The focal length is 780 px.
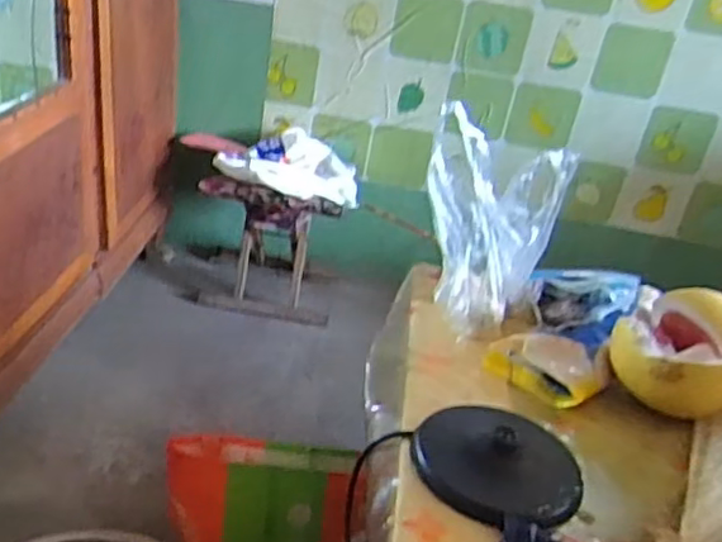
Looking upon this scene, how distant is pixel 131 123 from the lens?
1.548m

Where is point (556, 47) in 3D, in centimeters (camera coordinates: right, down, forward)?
(41.6, -47.9, 173.7)

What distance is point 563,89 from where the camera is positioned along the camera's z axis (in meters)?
1.786

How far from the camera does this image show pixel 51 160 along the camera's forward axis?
1.231m

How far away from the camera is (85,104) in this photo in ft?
4.369

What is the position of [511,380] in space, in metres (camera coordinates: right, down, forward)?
(0.164, 0.121, 0.866)

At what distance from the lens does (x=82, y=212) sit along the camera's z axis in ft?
4.627

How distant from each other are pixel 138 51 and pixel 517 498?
117.9cm

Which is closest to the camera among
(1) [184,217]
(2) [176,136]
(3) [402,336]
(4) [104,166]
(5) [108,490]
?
(3) [402,336]

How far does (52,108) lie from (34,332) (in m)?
0.378

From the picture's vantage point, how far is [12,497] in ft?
4.035

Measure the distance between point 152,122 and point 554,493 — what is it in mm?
1272

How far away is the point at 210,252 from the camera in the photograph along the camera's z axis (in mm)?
2051

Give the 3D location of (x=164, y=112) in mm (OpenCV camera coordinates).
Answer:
(-443, -356, 1723)

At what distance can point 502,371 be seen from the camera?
2.837 feet

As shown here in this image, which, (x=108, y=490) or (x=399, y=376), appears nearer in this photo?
(x=399, y=376)

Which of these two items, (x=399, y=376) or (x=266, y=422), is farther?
(x=266, y=422)

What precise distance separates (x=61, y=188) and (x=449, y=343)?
2.510ft

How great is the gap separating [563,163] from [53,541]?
72.2cm

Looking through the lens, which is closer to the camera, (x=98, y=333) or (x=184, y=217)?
(x=98, y=333)

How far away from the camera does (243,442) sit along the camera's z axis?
3.571 feet

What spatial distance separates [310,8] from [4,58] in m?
0.848

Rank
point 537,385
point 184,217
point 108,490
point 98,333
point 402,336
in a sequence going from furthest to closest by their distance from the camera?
point 184,217 > point 98,333 > point 108,490 > point 402,336 > point 537,385
